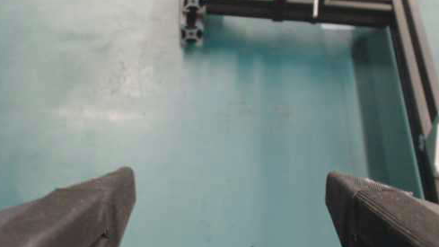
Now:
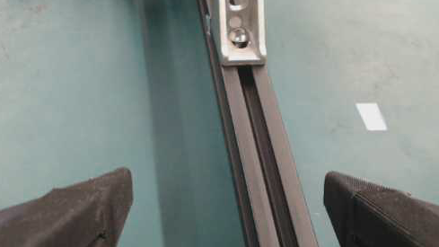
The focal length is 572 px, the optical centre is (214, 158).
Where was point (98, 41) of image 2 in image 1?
[331, 141]
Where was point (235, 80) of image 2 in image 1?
out of view
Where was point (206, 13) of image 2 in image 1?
[421, 134]
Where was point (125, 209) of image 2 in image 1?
on the gripper
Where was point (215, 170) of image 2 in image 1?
out of view
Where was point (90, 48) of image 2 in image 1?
[325, 145]
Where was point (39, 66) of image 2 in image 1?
[292, 157]
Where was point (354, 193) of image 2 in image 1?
on the gripper
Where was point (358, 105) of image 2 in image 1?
out of view
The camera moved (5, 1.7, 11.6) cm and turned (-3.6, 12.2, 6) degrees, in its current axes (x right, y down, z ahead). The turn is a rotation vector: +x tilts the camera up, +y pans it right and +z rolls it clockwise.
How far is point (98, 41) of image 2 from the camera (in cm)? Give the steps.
Same point in image 1: (331, 141)
Lens distortion: small
Corrected for the turn = (331, 141) rotated by (3.6, -12.2, -6) degrees = (204, 100)
Disparity in x = 204 − 98 = 106 px
Pixels from centre = 204 − 214 = -10 px
Depth = (focal length × move right − pixels from centre × move ahead) / disparity = (572 × 5 − (-10) × 11.6) / 106 = (2860 − (-116)) / 106 = 2976 / 106 = 28.1 cm
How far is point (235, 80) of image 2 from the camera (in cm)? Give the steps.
Same point in image 1: out of view, so can't triangulate
Depth ≈ 22.3 cm
